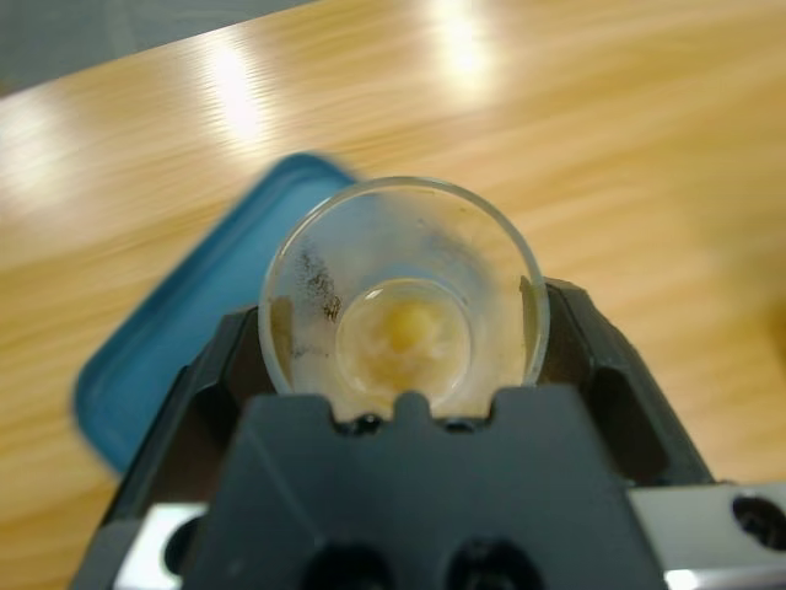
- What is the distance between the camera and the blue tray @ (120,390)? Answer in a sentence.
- The camera is separated from the blue tray @ (120,390) by 230 millimeters.
